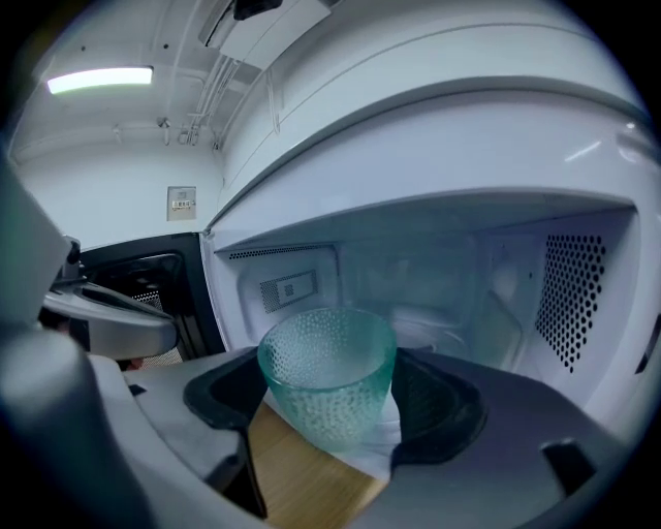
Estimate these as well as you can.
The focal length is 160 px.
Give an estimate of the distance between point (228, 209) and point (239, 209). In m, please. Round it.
About 0.02 m.
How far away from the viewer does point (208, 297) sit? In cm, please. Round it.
It's about 16 cm away.
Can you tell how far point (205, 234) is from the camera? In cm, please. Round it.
16 cm, roughly.
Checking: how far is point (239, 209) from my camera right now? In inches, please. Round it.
About 4 in from the camera.
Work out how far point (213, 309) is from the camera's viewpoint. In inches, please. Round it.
That's 6 in.
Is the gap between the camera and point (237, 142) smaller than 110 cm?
No.
